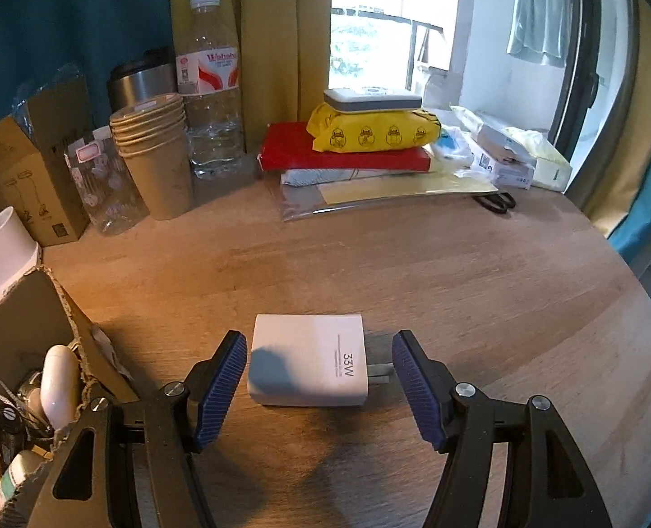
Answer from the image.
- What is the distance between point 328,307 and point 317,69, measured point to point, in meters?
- Just about 0.280 meters.
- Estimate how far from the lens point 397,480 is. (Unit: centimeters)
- Maybe 10.3 centimeters.
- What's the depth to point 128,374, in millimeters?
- Approximately 130 millimeters.
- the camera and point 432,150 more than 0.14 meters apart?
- yes
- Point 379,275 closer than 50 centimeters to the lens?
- yes
